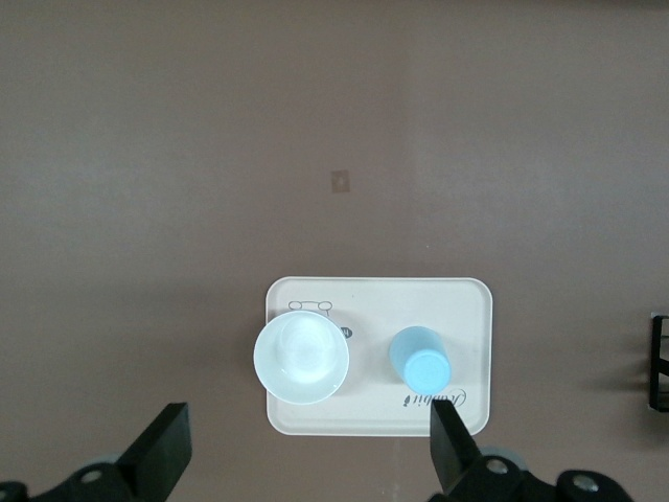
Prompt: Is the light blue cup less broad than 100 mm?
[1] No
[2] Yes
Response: [2] Yes

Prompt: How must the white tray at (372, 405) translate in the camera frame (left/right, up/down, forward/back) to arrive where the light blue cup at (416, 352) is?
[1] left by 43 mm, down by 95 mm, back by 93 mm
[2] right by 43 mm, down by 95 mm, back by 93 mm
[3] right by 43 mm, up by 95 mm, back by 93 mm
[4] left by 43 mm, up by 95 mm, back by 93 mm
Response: [3] right by 43 mm, up by 95 mm, back by 93 mm

